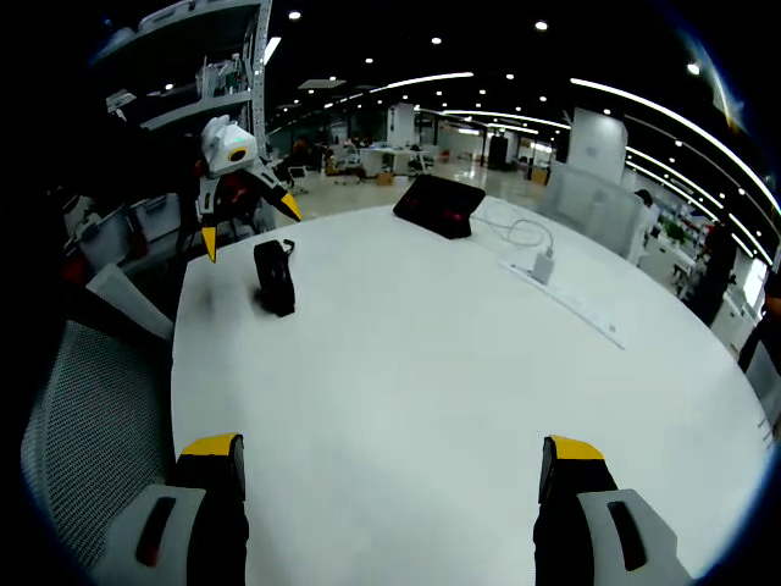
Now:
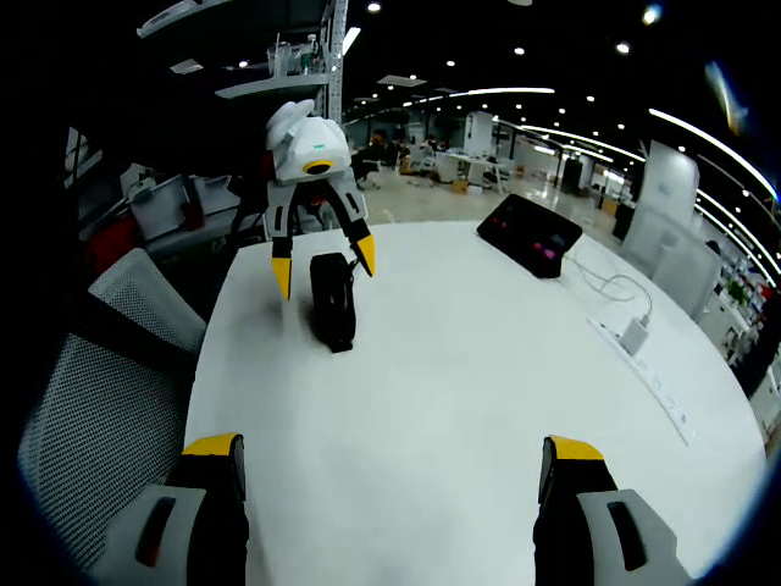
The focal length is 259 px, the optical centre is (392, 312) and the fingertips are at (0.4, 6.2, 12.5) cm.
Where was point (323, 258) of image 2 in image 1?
[263, 246]
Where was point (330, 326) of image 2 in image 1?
[274, 297]
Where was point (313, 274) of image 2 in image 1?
[256, 260]
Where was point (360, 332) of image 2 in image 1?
[300, 299]
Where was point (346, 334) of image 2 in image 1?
[289, 300]
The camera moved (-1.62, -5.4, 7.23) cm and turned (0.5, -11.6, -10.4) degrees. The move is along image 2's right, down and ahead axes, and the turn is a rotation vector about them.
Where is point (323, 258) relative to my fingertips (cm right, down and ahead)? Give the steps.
Same point in image 1: (263, 246)
Lens distortion: too large to triangulate
Estimated depth ≈ 28.6 cm
Right of the camera ≈ -7.9 cm
Down from the camera ≈ -6.2 cm
From the fingertips = (right, down, depth) − fingertips = (-7.9, -6.2, 28.6) − (0.4, 6.2, 12.5) = (-8.3, -12.4, 16.1) cm
Between the fingers? no
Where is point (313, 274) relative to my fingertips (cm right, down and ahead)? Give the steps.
Same point in image 1: (256, 260)
Lens distortion: too large to triangulate
Estimated depth ≈ 27.8 cm
Right of the camera ≈ -8.9 cm
Down from the camera ≈ -4.2 cm
From the fingertips = (right, down, depth) − fingertips = (-8.9, -4.2, 27.8) − (0.4, 6.2, 12.5) = (-9.3, -10.4, 15.3) cm
Between the fingers? no
